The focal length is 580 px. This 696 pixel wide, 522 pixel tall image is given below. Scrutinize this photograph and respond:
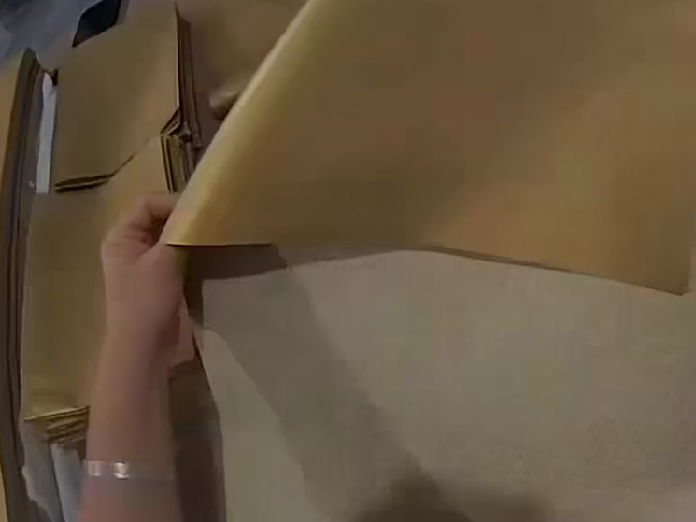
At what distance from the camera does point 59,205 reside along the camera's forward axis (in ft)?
1.88

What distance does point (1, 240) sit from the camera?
1.680 feet

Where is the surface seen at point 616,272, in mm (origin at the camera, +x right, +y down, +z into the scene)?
(132, 3, 262)

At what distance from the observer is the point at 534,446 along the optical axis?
0.30 meters

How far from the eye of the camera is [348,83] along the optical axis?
0.29 metres

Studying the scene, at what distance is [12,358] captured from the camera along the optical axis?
1.527ft

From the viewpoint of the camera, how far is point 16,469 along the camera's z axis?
40.4cm

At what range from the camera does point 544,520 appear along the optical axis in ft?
0.97

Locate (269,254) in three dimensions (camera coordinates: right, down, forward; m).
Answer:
(-0.050, -0.005, 0.366)

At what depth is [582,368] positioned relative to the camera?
0.919 feet

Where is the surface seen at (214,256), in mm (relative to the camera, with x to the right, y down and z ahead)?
(-89, -5, 379)

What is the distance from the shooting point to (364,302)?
0.35m
